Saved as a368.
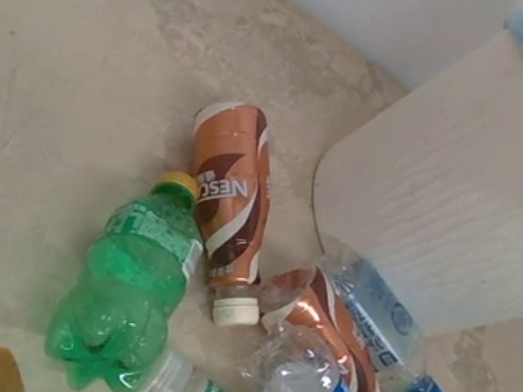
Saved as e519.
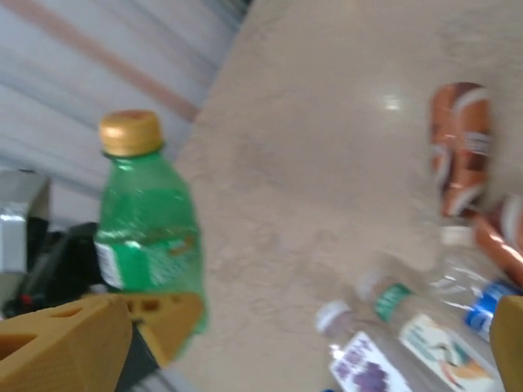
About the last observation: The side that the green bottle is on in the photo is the left.
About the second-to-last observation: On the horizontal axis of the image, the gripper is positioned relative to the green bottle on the right.
